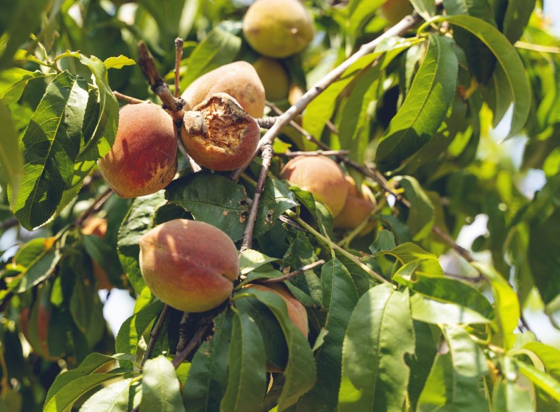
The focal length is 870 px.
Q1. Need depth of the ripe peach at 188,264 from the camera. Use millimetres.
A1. I'd say 491 millimetres.

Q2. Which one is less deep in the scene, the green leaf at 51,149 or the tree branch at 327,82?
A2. Pretty sure it's the green leaf.

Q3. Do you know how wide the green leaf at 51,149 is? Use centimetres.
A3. I'd put it at 3.6 centimetres.

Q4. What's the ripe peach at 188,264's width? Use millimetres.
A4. Around 58 millimetres, I'd say.

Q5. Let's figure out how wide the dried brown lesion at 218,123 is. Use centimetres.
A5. Maybe 4.1 centimetres.

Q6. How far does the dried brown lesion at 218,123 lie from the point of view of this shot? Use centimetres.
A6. 55.9 centimetres.

